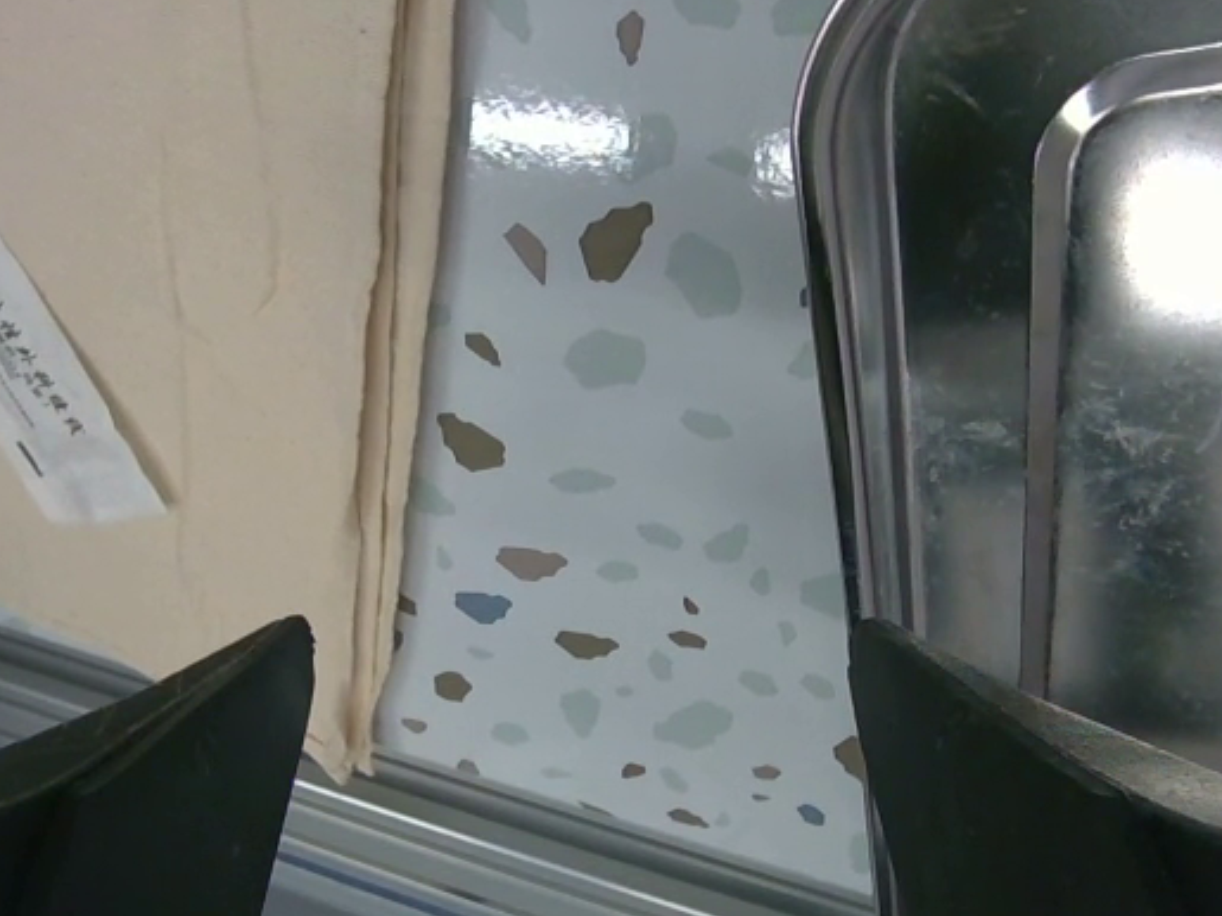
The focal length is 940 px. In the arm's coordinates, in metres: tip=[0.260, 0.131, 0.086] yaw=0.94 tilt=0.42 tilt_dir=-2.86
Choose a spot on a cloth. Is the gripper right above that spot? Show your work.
Cloth: pixel (198, 131)
Where the gripper would land: (699, 412)
Offset right in the picture ≈ -0.116 m
Offset up in the picture ≈ 0.053 m
Picture right, in the arm's axes = (cos(yaw), sin(yaw)) = (cos(0.94), sin(0.94)) = (0.590, 0.808)
Picture up, in the arm's axes = (-sin(yaw), cos(yaw)) = (-0.808, 0.590)
Move = offset right × picture right + offset up × picture up = -0.116 × (0.590, 0.808) + 0.053 × (-0.808, 0.590) = (-0.111, -0.062) m
Goal = tip + move = (0.260, 0.131) + (-0.111, -0.062) = (0.149, 0.069) m
Length of the move = √((-0.111)² + (-0.062)²) = 0.127 m
Lined up (within 0.02 m)? 0.127 ≥ 0.02, so no
